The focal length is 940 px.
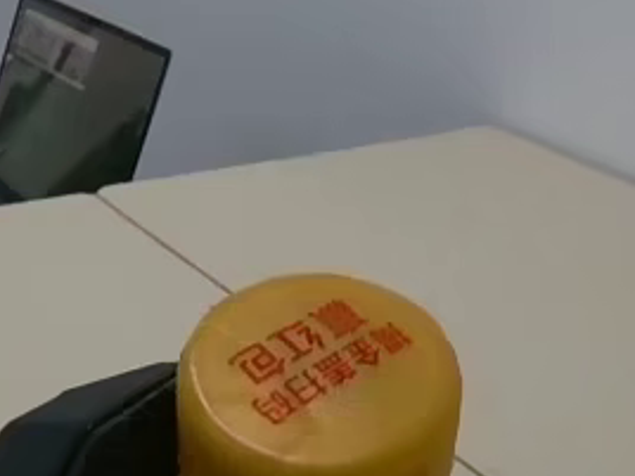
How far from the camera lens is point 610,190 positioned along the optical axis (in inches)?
28.37

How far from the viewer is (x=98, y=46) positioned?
941mm

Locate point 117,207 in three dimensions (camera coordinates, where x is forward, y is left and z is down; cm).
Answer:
(63.6, 13.0, -1.9)

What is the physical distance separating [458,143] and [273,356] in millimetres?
743

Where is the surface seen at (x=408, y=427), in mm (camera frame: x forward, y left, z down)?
(81, -8, 17)

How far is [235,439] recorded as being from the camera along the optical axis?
7.9cm

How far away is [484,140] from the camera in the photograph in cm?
82.4

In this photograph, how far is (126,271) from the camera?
1.800 ft

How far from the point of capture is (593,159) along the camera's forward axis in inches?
30.16

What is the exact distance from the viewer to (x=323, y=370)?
0.086m

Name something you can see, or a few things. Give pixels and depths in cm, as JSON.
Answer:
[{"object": "yellow cap", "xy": [321, 420], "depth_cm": 8.1}]

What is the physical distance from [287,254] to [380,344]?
495 millimetres

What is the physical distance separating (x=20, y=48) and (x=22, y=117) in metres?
0.087

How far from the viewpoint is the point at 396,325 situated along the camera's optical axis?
9.2cm
